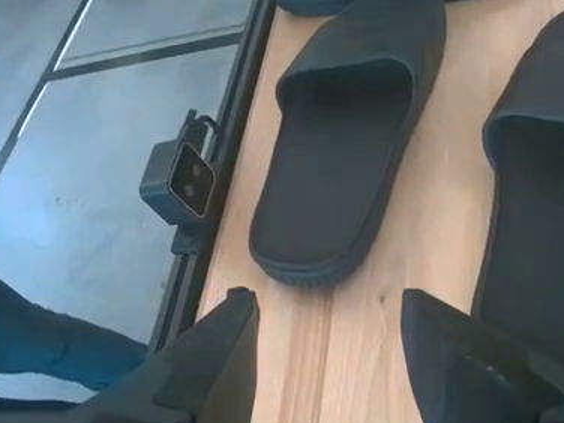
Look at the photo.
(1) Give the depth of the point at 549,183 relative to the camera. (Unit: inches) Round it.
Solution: about 10in
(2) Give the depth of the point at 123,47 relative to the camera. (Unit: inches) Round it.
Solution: about 88in
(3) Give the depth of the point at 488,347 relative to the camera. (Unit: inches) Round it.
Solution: about 3in
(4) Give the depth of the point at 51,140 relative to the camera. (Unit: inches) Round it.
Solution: about 80in
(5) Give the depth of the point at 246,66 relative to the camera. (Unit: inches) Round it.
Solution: about 18in
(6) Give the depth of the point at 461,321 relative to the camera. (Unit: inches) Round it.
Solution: about 3in
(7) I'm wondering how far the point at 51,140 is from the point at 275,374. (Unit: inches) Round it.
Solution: about 80in
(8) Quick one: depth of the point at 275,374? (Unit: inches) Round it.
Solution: about 11in
